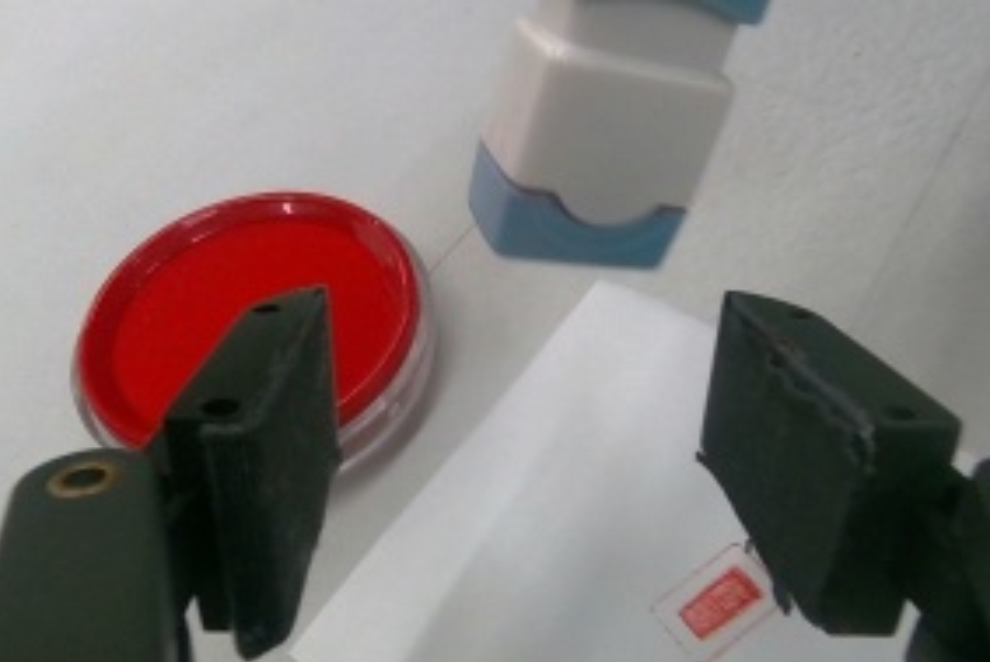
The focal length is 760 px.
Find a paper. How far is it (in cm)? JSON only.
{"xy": [491, 639], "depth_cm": 13.7}
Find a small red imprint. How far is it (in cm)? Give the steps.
Location: (732, 593)
Edge pixels: (689, 628), (752, 578)
Size in the image = sqrt((752 - 689)**2 + (628 - 578)**2) = 80 px
Physical size ~ 1.5 cm
Distance from the camera = focal length * physical size / size in the image = 760 * 1.5 / 80 = 14.2 cm
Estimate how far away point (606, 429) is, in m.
0.16
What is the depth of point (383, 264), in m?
0.17
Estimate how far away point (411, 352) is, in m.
0.16
